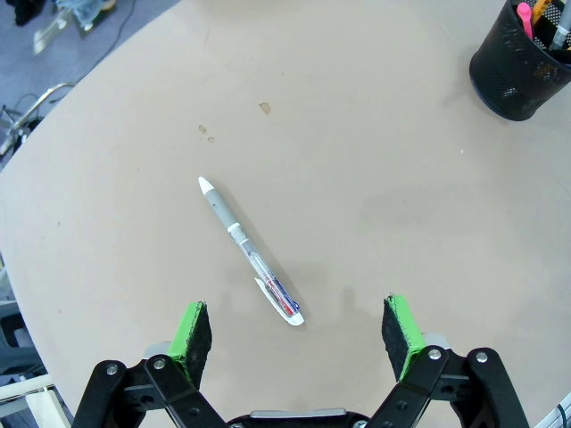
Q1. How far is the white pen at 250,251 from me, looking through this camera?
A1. 24.4 cm from the camera.

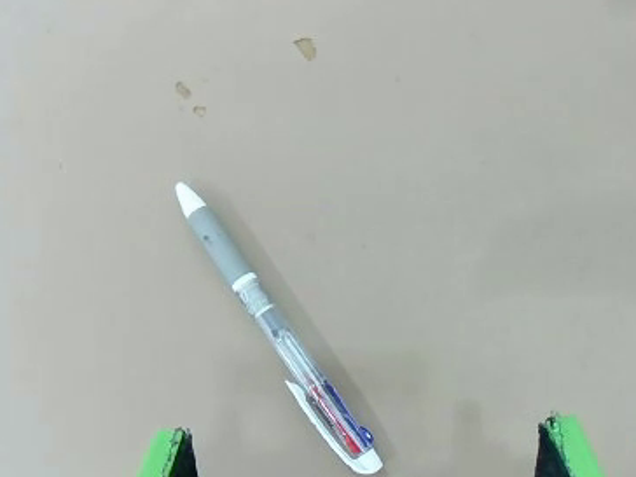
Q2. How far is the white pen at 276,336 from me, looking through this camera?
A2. 24.3 cm from the camera.

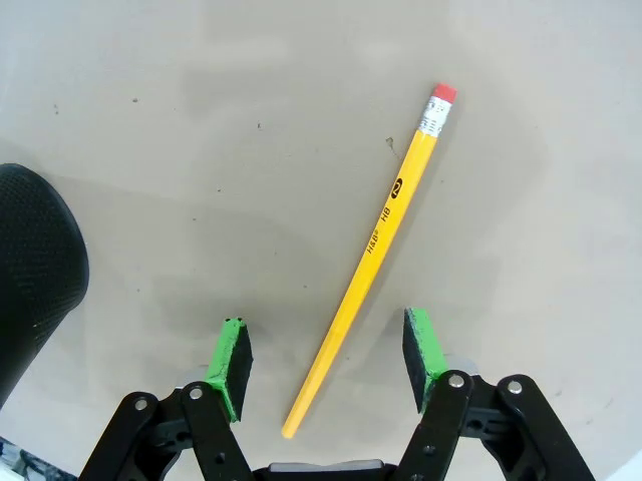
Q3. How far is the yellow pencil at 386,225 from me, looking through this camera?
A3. 12.6 cm from the camera.

